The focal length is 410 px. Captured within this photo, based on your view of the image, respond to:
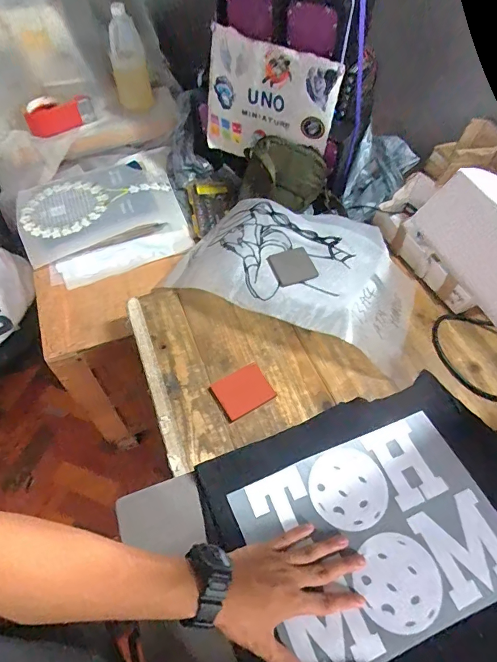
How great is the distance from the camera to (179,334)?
2.597 feet

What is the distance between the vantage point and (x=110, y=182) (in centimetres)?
104.4

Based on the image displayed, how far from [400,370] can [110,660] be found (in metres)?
0.593

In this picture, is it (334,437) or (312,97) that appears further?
(312,97)

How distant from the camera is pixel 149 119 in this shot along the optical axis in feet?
3.696

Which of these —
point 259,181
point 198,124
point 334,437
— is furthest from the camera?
point 198,124

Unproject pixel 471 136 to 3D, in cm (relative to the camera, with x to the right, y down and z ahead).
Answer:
(47.7, -41.6, 87.8)

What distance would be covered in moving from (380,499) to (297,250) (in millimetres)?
492

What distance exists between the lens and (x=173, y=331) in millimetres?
795

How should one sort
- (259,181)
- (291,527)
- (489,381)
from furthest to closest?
(259,181), (489,381), (291,527)

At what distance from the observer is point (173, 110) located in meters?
1.116

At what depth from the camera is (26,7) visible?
3.503 feet

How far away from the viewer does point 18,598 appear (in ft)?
0.977

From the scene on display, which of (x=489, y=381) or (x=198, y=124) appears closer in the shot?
(x=489, y=381)

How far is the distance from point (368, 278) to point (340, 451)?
0.378 metres

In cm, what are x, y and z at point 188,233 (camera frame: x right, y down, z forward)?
(-14.9, -24.1, 102.0)

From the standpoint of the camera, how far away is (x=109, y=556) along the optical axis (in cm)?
34.7

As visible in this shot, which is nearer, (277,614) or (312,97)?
(277,614)

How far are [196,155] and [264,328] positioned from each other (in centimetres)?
56.3

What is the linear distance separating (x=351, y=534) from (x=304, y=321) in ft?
1.231

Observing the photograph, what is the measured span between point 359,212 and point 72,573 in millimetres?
892

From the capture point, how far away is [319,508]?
496mm

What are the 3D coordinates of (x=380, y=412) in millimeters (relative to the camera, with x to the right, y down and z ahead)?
(183, 112, 567)
